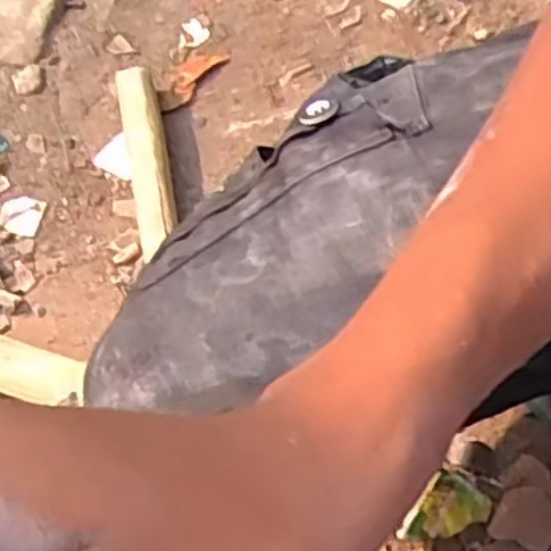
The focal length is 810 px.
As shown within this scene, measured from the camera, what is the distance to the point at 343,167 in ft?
1.218

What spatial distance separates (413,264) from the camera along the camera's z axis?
0.732 ft

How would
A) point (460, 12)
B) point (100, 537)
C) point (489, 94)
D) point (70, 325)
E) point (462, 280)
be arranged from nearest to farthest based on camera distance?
point (100, 537)
point (462, 280)
point (489, 94)
point (70, 325)
point (460, 12)

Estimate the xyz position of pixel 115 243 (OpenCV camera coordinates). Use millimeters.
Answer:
(-141, -29, 711)

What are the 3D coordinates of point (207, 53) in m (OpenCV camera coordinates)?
(-0.066, -0.216, 0.786)

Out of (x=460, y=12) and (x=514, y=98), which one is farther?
(x=460, y=12)

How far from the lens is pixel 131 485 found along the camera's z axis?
0.159m

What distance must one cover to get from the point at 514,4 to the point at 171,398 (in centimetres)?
62.7

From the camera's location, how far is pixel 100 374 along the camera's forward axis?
0.364m

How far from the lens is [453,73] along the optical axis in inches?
16.33

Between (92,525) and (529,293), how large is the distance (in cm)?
12.7

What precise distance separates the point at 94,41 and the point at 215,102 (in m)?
0.141

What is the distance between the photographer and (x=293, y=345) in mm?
344

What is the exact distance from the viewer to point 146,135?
70.6 cm

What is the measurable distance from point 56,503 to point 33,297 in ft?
1.828

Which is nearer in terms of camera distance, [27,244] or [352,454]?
[352,454]

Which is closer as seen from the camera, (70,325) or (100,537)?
(100,537)

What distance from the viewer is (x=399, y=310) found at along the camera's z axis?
0.209 meters

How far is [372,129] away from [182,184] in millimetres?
369

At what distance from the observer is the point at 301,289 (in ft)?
1.136

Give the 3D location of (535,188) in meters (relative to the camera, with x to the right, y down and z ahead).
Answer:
(0.072, -0.024, 0.230)

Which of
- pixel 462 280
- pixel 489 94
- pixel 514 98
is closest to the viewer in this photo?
pixel 462 280

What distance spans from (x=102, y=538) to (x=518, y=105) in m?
0.188
